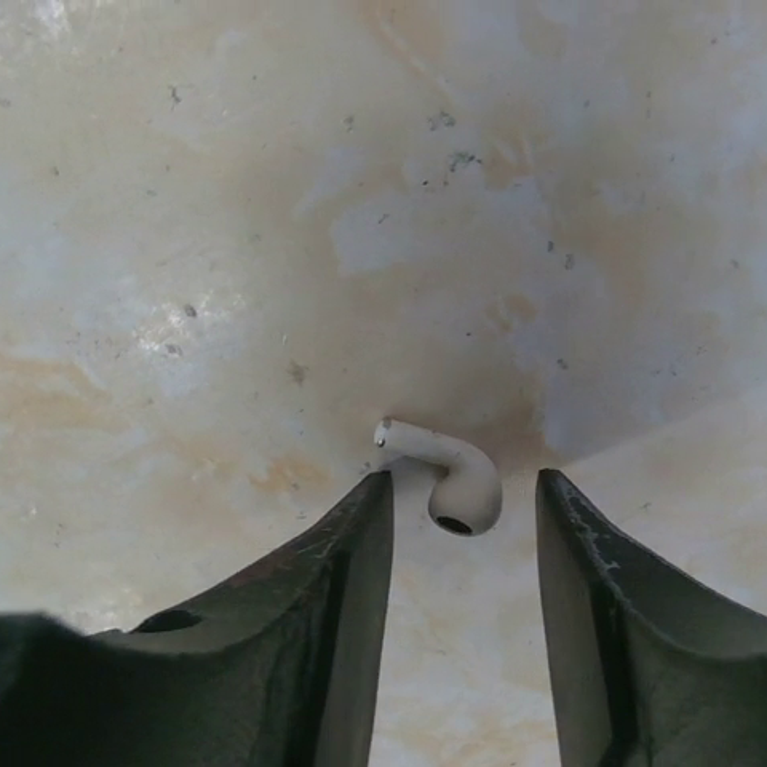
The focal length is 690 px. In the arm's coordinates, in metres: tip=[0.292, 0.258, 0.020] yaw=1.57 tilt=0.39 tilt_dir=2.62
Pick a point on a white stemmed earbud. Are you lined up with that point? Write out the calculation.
White stemmed earbud: pixel (464, 499)
Going straight down, the gripper lands at: (462, 483)
Error right in the picture: about -0.001 m
Error up in the picture: about 0.001 m
Picture right, in the arm's axes = (cos(yaw), sin(yaw)) = (cos(1.57), sin(1.57)) = (0.001, 1.000)
Picture up, in the arm's axes = (-sin(yaw), cos(yaw)) = (-1.000, 0.001)
Move = error right * picture right + error up * picture up = -0.001 * (0.001, 1.000) + 0.001 * (-1.000, 0.001) = (-0.001, -0.001) m
Target = tip + move = (0.292, 0.258) + (-0.001, -0.001) = (0.291, 0.257) m
Distance to move = sqrt((-0.001)^2 + (-0.001)^2) = 0.001 m
Lined up (within 0.02 m)? 0.001 < 0.02, so yes
